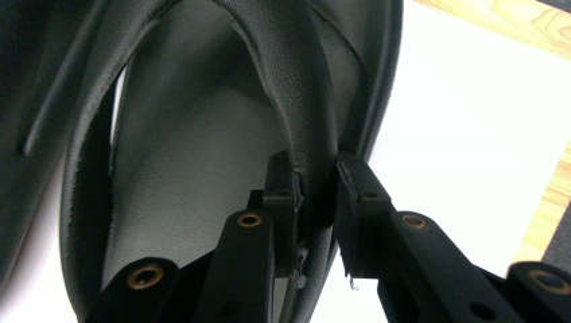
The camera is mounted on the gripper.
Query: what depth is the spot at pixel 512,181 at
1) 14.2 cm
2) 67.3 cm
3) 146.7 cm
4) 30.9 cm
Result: 4
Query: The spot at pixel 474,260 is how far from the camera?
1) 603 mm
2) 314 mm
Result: 2
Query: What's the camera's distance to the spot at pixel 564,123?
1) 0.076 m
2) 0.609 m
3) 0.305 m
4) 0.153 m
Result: 3
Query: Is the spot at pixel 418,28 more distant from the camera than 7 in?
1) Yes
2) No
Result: 1
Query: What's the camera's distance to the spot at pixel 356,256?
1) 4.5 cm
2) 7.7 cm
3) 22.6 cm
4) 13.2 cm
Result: 2
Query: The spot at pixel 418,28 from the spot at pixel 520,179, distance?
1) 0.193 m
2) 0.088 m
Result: 1
